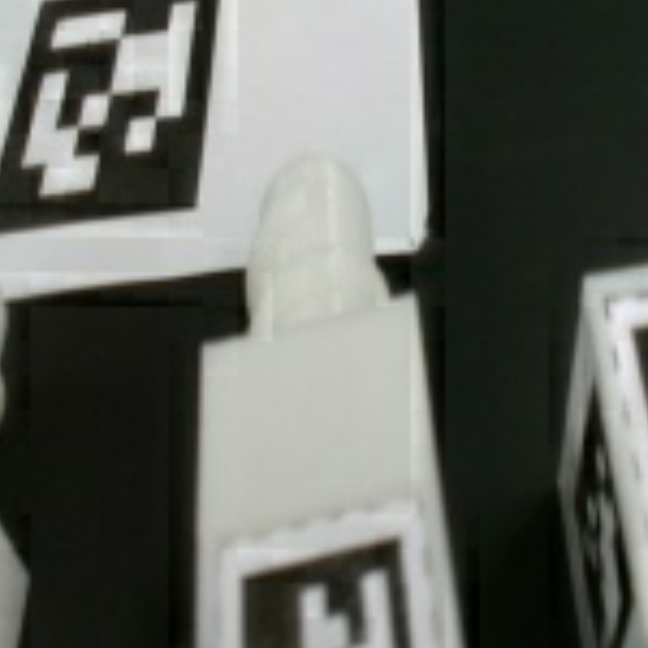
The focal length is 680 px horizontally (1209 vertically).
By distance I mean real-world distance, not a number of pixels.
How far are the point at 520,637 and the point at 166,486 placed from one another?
2.49 inches

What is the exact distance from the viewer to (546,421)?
0.118 meters

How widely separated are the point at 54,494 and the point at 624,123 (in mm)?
121

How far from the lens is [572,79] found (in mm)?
149

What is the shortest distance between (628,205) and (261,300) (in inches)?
2.96

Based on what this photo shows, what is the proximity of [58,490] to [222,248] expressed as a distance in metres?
0.041

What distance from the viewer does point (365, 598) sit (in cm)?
7.6

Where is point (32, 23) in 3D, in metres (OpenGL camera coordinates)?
(-0.073, 0.042, -0.181)

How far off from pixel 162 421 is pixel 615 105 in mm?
101

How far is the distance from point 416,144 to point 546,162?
28 millimetres

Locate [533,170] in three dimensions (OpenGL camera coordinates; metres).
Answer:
(0.044, 0.018, -0.141)

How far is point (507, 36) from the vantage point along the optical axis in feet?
0.515

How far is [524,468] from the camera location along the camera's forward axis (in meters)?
0.115

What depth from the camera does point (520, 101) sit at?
14.9 centimetres

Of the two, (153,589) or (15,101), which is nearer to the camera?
(153,589)

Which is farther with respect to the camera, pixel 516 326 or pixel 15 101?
pixel 15 101

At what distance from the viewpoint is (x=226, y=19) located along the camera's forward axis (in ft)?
0.566

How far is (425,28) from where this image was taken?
0.162 metres

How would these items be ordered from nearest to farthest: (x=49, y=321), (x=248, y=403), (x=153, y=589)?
1. (x=248, y=403)
2. (x=153, y=589)
3. (x=49, y=321)

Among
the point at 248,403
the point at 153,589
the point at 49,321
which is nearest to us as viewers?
the point at 248,403

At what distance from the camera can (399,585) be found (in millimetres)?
77

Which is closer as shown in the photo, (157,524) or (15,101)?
(157,524)

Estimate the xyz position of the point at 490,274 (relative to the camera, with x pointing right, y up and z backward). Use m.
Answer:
(0.033, 0.006, -0.132)
